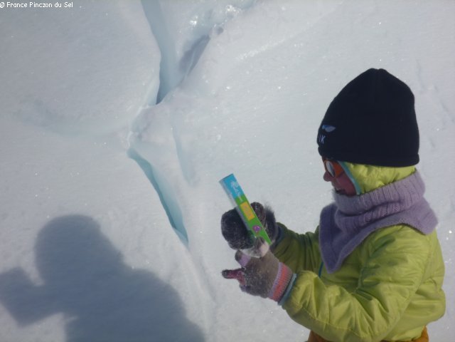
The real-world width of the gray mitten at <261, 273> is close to 0.10m.
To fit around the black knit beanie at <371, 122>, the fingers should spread 0.20m.
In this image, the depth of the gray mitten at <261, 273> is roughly 1.37m.
